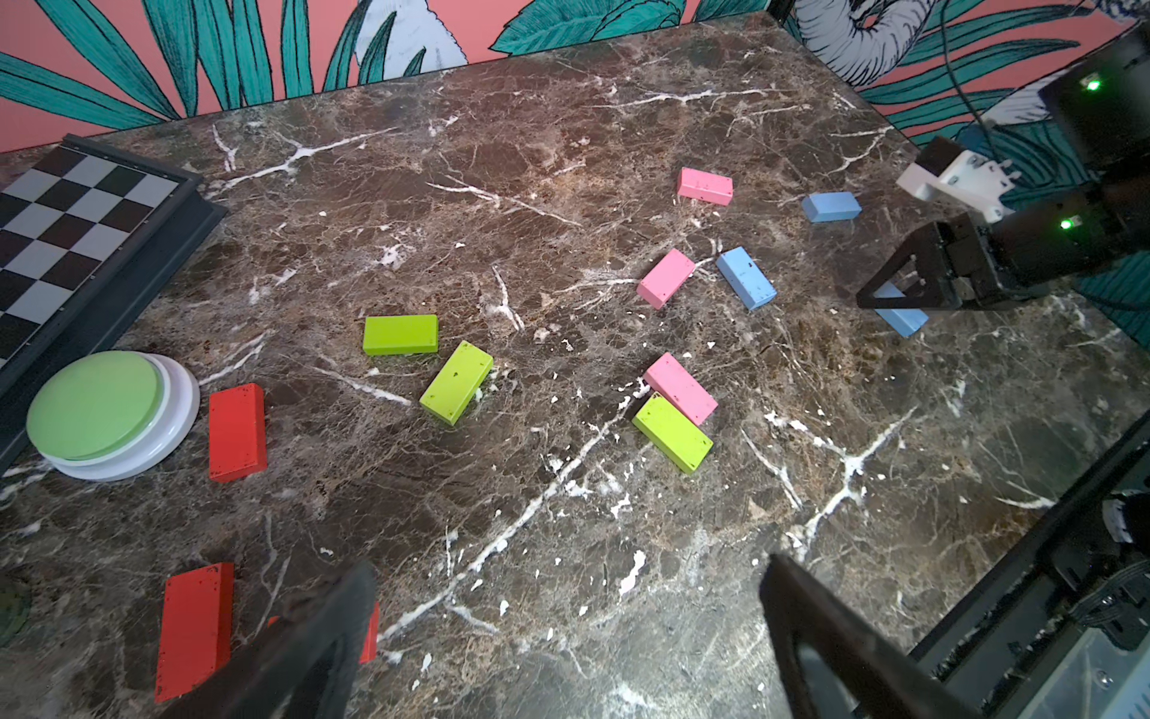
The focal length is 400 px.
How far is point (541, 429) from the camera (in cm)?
33.2
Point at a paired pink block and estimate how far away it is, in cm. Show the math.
Location: (668, 378)
Opposite edges: (654, 363), (707, 416)
Span in pixels = √((707 - 654)² + (416 - 363)²) = 75 px
Real span ≈ 6.1 cm
Depth = focal length × real span / span in pixels = 400 × 6.1 / 75 = 32.5 cm
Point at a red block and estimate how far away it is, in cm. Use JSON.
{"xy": [197, 595], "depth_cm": 24.6}
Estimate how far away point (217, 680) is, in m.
0.061
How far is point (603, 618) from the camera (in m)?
0.280
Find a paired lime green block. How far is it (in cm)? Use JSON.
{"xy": [660, 420], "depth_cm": 33.0}
